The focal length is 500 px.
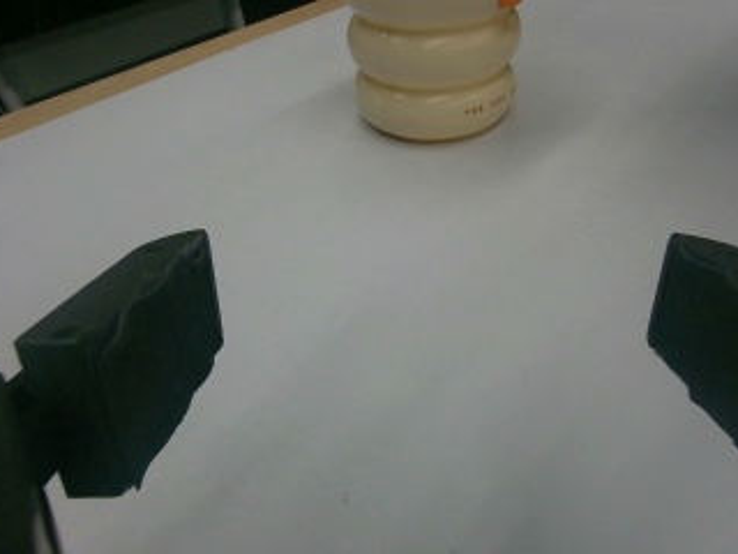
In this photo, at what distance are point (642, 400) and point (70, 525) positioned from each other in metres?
0.193

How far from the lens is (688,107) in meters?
0.314

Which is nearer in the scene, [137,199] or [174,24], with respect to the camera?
[137,199]

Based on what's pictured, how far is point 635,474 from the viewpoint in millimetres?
153

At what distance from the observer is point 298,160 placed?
1.019 ft

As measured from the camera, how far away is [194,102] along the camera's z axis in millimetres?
386

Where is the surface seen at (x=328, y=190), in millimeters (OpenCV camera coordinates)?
(-22, -49, 284)

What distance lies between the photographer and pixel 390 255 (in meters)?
0.239

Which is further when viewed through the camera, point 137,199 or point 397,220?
point 137,199

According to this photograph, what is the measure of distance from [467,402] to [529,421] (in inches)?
0.88

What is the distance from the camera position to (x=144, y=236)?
270 mm

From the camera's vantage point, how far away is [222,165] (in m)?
0.316

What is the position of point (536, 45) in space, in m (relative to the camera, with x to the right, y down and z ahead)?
(0.140, -0.194, 0.409)

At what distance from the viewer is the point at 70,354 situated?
0.209ft

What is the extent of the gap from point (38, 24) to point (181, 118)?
1.603 meters

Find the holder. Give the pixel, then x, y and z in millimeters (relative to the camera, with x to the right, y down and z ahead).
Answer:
[434, 70], at (36, -113, 271)

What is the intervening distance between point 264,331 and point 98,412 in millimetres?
147

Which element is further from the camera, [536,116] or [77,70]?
[77,70]
